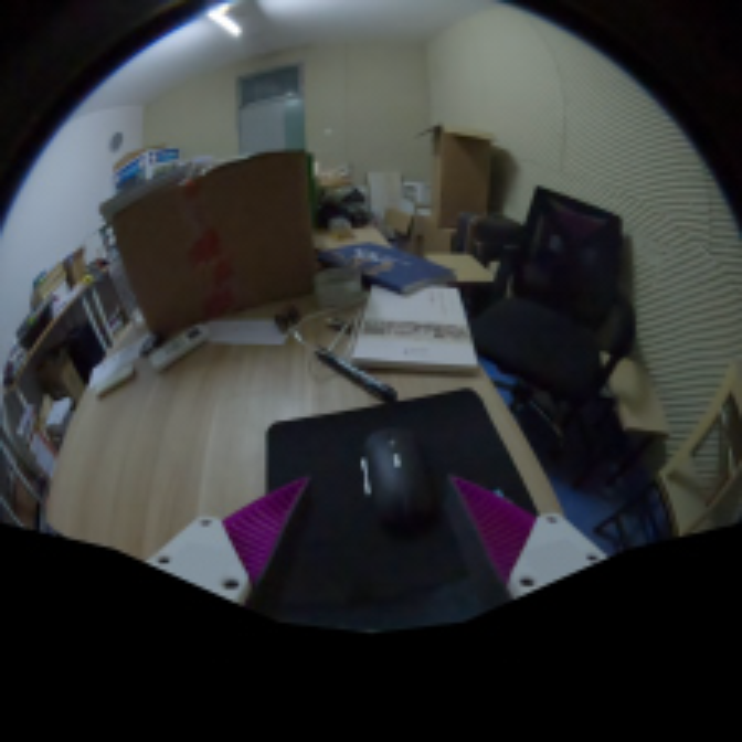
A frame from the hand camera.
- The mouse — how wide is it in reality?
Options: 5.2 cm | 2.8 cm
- 5.2 cm
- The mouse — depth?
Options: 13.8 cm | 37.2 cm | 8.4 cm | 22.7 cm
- 22.7 cm
